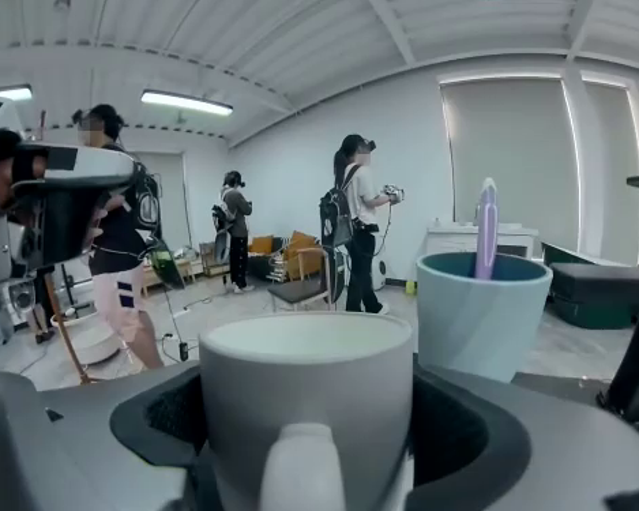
From where the picture was taken, the surface at [429, 206] is about 2.51 m away.
In this photo, of the surface at [386, 256] and the surface at [436, 151], the more distant one is the surface at [386, 256].
Between the surface at [260, 100] and the surface at [254, 102], the one more in the foreground is the surface at [260, 100].
The surface at [395, 288] has a depth from the camera of 2.80 m.
Relative to the camera, the surface at [235, 98] sits at a depth of 2.84 m.
A straight line from the surface at [386, 256] to the surface at [395, 288] would be 0.48 m long.
